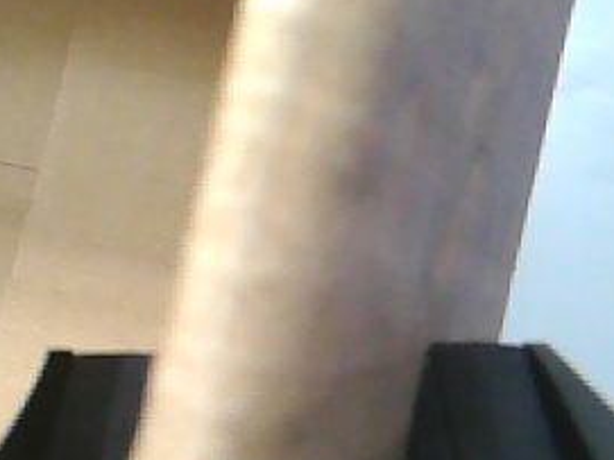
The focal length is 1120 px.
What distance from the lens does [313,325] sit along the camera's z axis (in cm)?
8.1

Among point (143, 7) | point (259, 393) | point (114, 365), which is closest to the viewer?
point (259, 393)

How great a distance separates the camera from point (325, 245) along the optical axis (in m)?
0.081

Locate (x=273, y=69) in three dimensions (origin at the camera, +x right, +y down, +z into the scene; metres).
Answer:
(-0.002, -0.011, 0.078)

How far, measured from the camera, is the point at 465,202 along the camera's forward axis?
124 mm

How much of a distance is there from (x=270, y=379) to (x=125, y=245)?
0.262 meters

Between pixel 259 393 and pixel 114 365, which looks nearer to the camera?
pixel 259 393

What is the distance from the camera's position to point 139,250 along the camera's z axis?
33.4 centimetres

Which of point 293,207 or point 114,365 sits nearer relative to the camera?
point 293,207

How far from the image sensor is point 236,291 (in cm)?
7.7

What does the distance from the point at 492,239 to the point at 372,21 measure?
0.074 meters

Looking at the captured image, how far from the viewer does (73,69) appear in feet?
1.135

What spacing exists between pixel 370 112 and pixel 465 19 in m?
0.027

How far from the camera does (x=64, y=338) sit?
0.336 metres

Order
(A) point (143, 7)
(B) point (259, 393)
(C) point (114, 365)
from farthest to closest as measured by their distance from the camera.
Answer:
1. (A) point (143, 7)
2. (C) point (114, 365)
3. (B) point (259, 393)

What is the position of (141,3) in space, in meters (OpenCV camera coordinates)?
(-0.052, -0.071, 0.341)

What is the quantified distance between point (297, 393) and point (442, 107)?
3.6 centimetres

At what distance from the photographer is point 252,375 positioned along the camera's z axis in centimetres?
7.8

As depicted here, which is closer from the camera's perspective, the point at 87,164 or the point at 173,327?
the point at 173,327

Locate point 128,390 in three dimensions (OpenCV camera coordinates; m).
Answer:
(-0.016, 0.014, 0.101)

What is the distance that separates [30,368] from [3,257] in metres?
0.036

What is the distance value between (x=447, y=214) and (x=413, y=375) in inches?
0.74

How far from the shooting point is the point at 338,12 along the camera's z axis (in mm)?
80
